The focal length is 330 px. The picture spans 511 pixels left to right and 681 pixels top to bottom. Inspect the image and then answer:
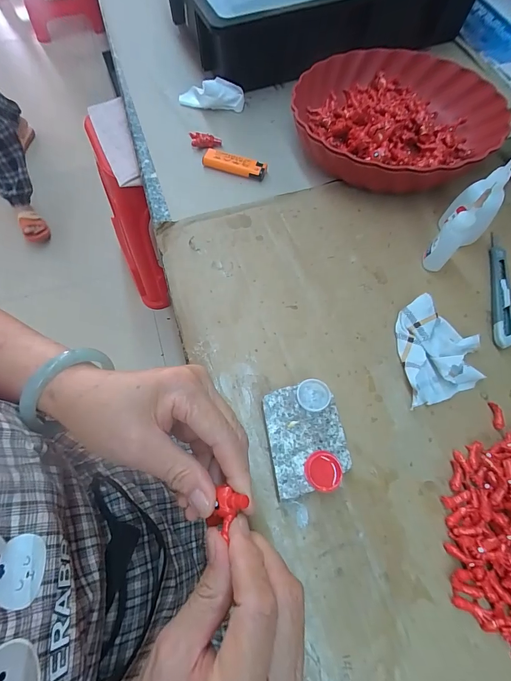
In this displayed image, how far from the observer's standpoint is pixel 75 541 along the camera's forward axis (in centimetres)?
23.2

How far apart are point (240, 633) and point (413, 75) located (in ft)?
2.107

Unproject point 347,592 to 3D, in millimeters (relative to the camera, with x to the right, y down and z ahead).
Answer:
(65, 180, 241)

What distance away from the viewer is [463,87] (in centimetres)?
45.1

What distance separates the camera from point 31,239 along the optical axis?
1.262 m

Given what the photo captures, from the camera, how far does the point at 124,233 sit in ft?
3.169

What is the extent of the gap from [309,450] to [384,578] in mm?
102

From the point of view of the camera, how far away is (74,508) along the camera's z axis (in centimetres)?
24.3

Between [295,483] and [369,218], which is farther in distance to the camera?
[369,218]

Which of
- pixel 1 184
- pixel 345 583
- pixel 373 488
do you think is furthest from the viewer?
pixel 1 184

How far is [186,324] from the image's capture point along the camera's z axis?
32.3 centimetres

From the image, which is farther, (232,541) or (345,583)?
(345,583)

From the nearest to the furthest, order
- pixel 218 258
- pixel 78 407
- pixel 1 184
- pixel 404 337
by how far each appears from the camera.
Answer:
1. pixel 78 407
2. pixel 404 337
3. pixel 218 258
4. pixel 1 184

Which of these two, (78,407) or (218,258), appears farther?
(218,258)

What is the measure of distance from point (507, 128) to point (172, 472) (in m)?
0.510

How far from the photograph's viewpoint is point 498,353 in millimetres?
326

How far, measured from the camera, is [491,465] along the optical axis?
0.271 meters

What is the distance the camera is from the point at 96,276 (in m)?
2.282

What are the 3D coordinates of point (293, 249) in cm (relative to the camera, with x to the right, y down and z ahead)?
(4.1, -10.0, 36.6)

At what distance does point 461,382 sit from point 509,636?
177mm

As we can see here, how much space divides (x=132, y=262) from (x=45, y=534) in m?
0.999

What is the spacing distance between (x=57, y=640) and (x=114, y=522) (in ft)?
0.427

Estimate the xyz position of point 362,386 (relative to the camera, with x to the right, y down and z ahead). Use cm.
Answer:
(9.6, 4.2, 30.4)
